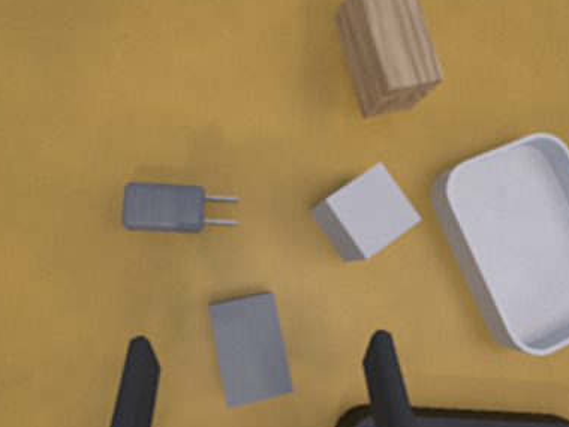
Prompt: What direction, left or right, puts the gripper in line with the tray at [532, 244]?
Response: right

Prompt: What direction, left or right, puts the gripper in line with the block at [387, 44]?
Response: right

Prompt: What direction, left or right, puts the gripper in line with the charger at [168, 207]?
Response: left

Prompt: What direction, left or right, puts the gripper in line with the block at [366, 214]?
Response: right

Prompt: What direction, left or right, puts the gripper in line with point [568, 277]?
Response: right

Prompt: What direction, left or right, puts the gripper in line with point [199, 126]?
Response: left

